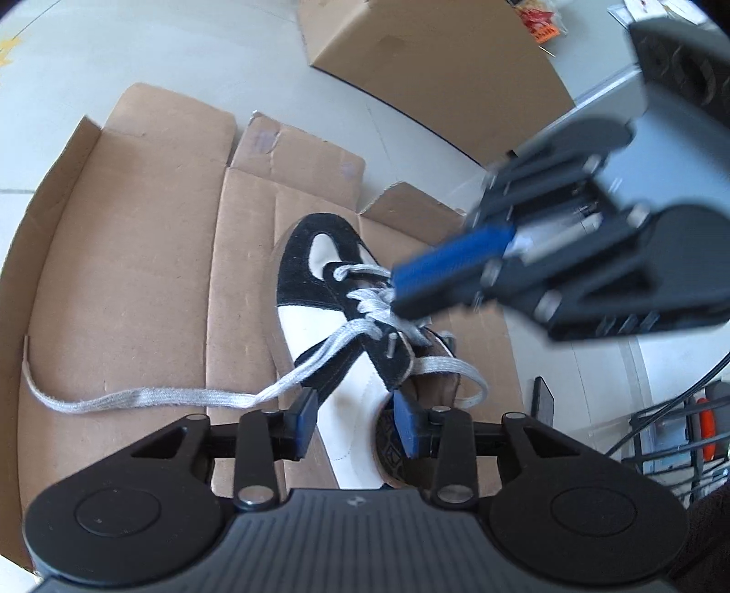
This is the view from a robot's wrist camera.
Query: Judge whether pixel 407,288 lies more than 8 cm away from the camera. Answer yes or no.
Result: Yes.
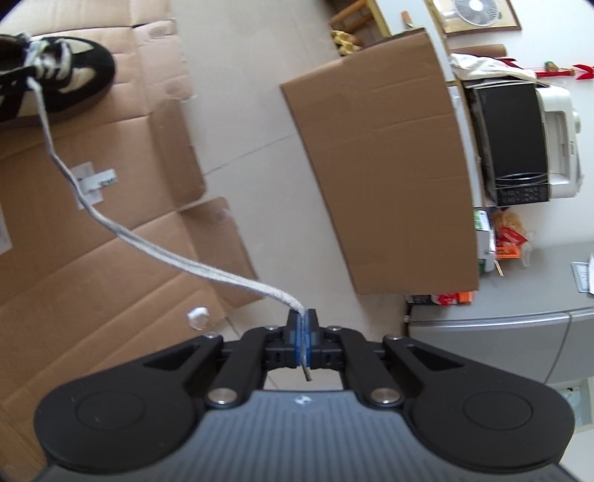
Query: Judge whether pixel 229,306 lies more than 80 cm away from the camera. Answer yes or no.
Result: No.
